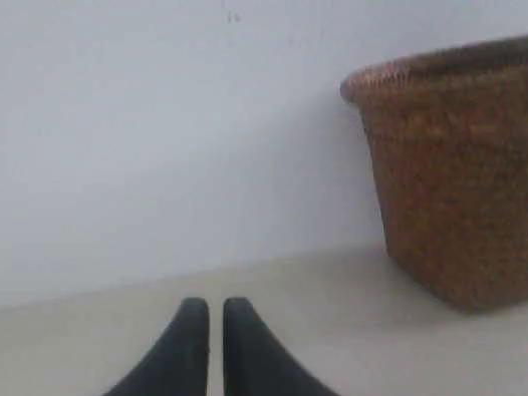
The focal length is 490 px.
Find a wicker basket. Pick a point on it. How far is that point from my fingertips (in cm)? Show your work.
Where the fingertips would meet: at (225, 349), depth ~ 12.0 cm
Wicker basket: at (463, 180), depth ~ 46.2 cm
Forward = object depth - fingertip depth = 46.2 - 12.0 = 34.2 cm
Right of the fingertips ~ 22.5 cm
Down from the fingertips ~ -6.6 cm
Straight-line distance = sqrt(forward**2 + right**2 + down**2) = sqrt(34.2**2 + 22.5**2 + (-6.6)**2) = 41.5 cm
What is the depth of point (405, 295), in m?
0.55
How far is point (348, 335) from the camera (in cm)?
49.8
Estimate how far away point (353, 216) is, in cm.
68.0
